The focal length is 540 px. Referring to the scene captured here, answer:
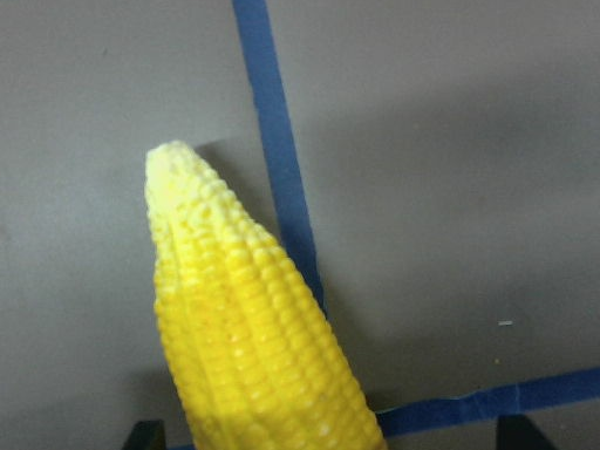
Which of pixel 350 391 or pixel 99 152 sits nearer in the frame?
pixel 350 391

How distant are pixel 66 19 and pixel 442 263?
0.14m

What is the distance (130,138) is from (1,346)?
3.12 inches

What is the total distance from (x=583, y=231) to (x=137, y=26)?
0.496ft

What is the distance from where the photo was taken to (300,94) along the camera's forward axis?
16.8cm

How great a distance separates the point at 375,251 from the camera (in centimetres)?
17.1

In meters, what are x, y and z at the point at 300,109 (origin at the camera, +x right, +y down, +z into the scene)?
(0.000, -0.036, 0.168)

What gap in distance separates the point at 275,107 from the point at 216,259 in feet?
0.19

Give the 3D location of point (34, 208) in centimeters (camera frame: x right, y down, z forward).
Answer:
(-8.4, -0.5, 16.9)

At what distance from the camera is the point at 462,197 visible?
171 mm

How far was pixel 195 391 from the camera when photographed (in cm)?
13.4

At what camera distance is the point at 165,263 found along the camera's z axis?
0.14 meters

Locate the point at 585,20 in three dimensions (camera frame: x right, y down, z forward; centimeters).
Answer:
(8.6, -6.2, 16.7)

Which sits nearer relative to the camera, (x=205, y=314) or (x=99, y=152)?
(x=205, y=314)

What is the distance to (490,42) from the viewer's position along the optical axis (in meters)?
0.17

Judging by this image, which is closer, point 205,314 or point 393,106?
point 205,314

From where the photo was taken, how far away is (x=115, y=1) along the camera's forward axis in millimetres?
165

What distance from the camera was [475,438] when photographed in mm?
176

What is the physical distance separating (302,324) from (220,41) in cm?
9.0

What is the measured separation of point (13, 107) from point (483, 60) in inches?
5.72

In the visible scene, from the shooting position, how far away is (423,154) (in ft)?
0.56
